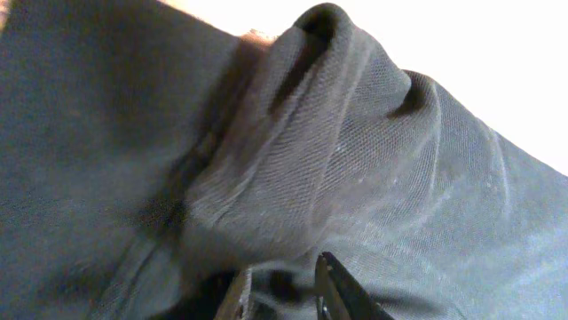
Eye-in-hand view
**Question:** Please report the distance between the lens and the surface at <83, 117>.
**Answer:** 8.3 centimetres

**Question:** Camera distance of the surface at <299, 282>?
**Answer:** 11.3 centimetres

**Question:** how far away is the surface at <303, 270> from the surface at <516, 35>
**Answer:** 14.2 centimetres

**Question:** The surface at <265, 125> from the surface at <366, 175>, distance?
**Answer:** 4.3 centimetres

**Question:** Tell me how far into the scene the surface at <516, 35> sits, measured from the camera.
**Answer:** 13.1 centimetres

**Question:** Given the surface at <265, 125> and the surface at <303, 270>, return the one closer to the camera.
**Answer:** The surface at <265, 125>

